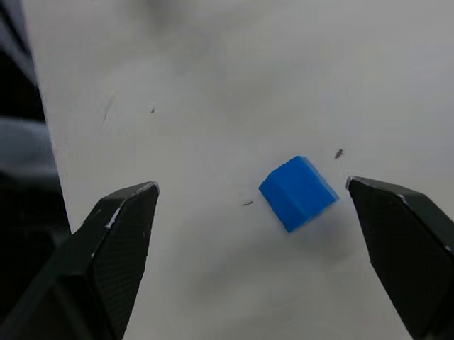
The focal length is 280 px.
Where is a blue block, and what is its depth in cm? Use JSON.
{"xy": [295, 190], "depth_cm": 13.2}
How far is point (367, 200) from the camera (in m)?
0.09
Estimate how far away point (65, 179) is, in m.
0.17
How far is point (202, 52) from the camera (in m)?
0.20
